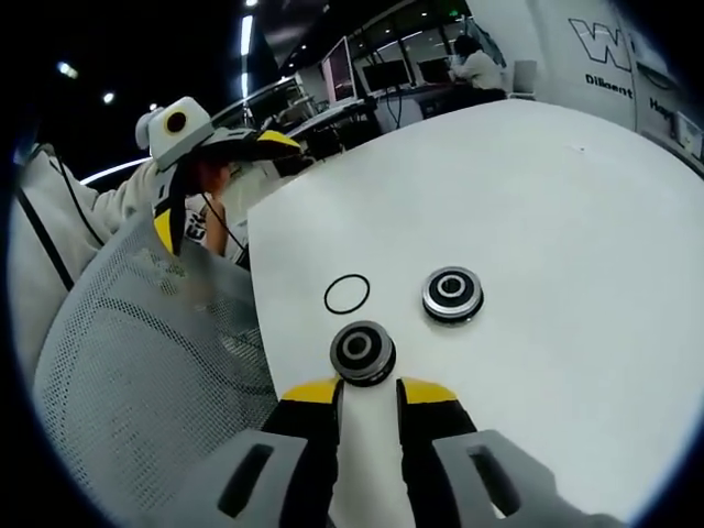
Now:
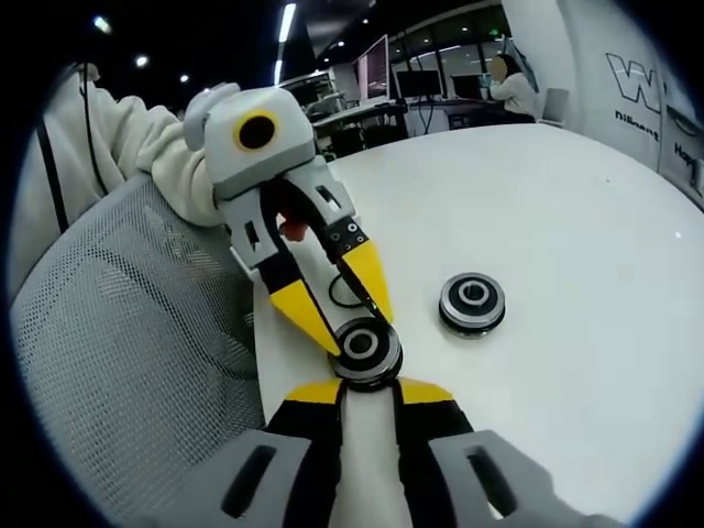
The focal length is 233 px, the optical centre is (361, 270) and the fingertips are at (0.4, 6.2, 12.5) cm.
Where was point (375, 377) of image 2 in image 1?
[371, 374]
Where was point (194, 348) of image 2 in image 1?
[210, 374]
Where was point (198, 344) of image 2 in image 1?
[213, 370]
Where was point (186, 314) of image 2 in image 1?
[197, 344]
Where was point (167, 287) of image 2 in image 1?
[176, 323]
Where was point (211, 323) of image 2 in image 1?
[222, 349]
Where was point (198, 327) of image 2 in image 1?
[210, 354]
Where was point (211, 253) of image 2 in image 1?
[211, 281]
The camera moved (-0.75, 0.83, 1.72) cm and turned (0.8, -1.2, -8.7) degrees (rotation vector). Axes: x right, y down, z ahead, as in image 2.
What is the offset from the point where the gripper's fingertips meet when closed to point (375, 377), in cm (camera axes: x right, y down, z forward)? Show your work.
Same point in image 1: (371, 374)
Lens distortion: too large to triangulate
Depth ~ 11.1 cm
Right of the camera ~ 0.7 cm
Down from the camera ~ 5.5 cm
From the fingertips = (right, down, depth) - fingertips = (0.7, 5.5, 11.1) - (0.4, 6.2, 12.5) = (0.3, -0.7, -1.4) cm
Between the fingers? yes
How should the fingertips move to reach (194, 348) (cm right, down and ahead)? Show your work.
Same point in image 1: (210, 374)
Lens distortion: too large to triangulate
Depth ~ 14.3 cm
Right of the camera ~ -13.4 cm
Down from the camera ~ 6.2 cm
From the fingertips = (right, down, depth) - fingertips = (-13.4, 6.2, 14.3) - (0.4, 6.2, 12.5) = (-13.8, 0.0, 1.8) cm
Between the fingers? no
